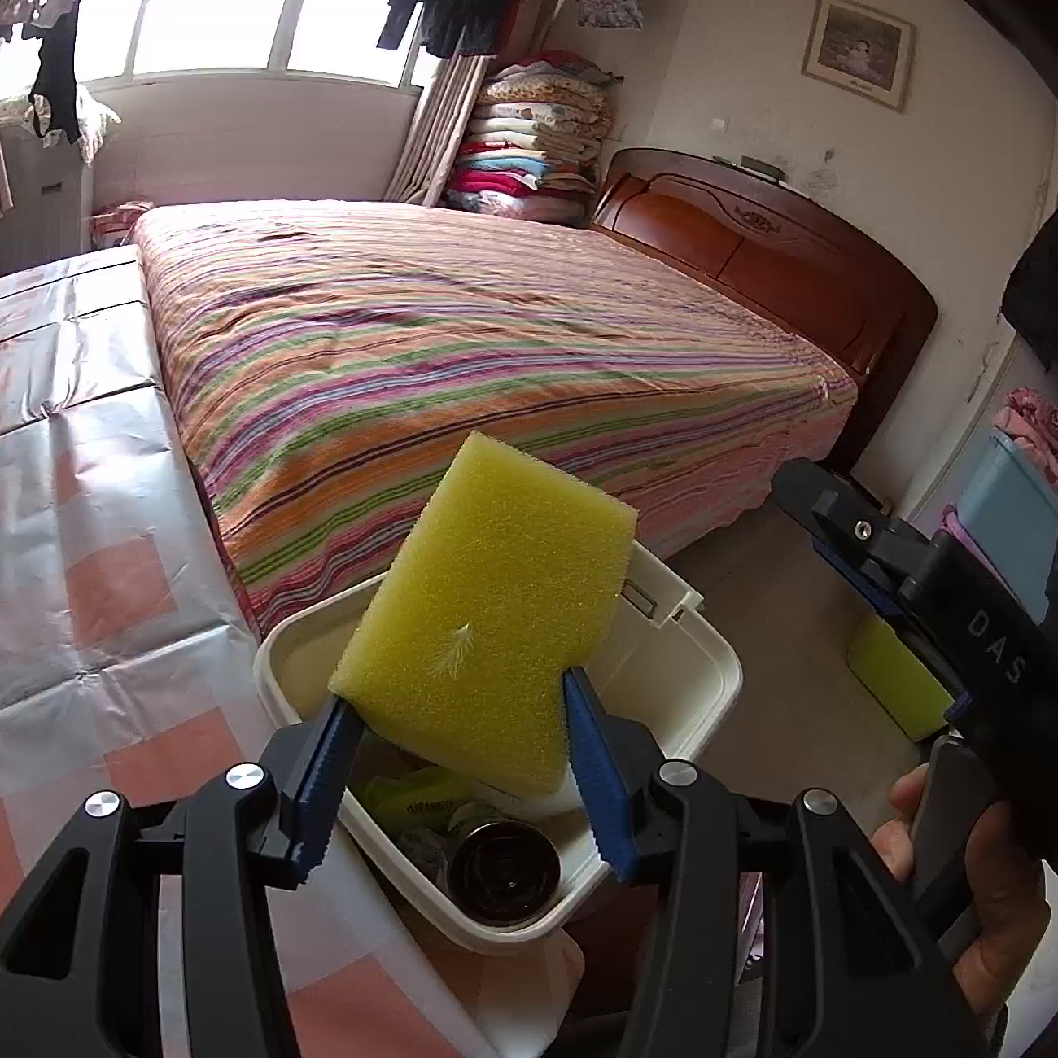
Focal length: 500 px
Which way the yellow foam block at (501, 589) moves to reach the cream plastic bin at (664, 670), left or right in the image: right.
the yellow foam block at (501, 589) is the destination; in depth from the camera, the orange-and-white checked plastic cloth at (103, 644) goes closer
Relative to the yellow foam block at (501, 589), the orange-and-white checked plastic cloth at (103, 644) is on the left in the image.
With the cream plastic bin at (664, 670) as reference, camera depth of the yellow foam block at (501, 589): closer.
